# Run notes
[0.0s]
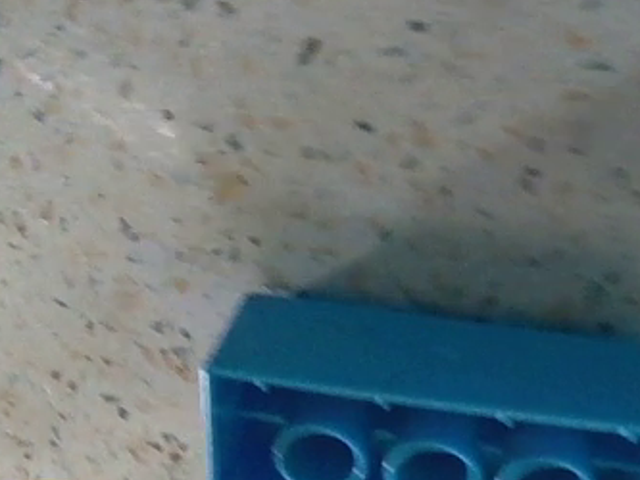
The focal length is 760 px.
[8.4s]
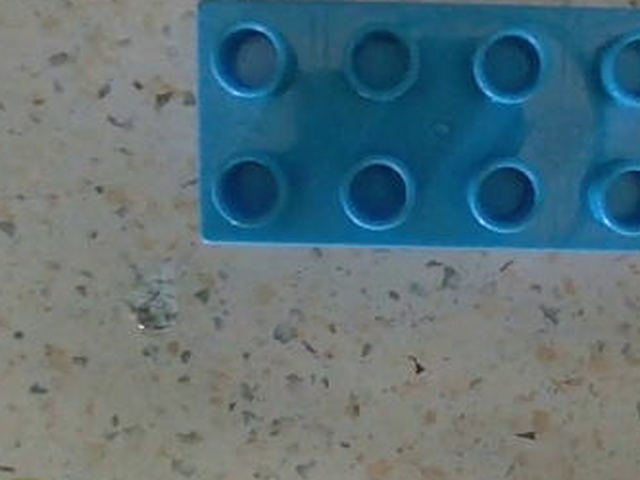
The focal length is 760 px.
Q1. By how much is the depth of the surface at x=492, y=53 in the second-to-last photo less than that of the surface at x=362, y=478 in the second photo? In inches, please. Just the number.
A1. 1.1

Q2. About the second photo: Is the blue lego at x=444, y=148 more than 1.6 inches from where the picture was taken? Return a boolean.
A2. true

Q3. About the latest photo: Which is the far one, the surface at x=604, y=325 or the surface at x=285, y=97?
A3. surface at x=604, y=325

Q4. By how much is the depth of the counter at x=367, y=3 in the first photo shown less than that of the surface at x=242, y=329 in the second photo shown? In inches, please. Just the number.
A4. 1.0

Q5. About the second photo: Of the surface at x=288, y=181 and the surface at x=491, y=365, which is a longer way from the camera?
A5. surface at x=491, y=365

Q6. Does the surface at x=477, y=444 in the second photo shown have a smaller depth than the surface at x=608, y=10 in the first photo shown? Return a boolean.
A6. false

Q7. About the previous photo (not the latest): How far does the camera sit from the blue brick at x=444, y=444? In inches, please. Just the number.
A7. 4.0

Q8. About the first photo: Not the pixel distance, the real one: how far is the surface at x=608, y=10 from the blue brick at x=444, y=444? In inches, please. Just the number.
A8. 2.4

